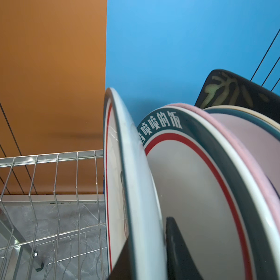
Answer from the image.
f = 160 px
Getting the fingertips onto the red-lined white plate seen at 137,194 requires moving 0.6 cm left, 3.9 cm up and 1.5 cm back.
